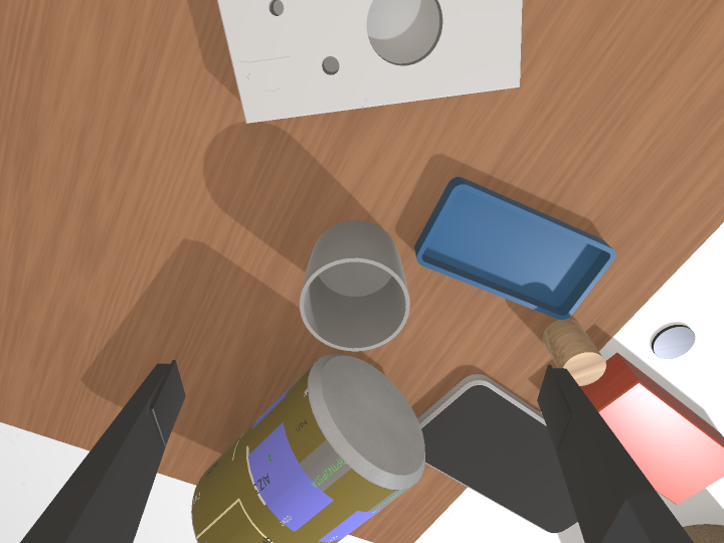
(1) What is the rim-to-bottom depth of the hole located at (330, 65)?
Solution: 0.4 inches.
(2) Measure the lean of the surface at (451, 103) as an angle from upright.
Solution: 90°.
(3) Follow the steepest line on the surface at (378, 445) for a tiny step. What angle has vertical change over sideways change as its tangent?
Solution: 90°.
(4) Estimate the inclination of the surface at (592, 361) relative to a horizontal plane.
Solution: 0°.
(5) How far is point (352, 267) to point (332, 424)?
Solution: 2.9 inches.
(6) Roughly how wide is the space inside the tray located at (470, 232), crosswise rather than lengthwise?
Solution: 1.5 inches.
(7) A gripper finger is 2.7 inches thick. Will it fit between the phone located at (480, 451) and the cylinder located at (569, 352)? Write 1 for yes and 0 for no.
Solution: 0
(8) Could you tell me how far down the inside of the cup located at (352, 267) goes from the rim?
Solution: 1.6 inches.
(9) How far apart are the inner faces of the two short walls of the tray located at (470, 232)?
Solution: 3.2 inches.
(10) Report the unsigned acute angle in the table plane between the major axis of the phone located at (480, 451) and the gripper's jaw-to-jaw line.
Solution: 38°.
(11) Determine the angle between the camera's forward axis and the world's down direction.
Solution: 29°.
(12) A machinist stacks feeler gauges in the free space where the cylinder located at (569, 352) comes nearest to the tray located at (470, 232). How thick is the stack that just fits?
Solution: 0.3 inches.
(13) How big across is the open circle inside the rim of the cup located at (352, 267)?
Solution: 1.7 inches.
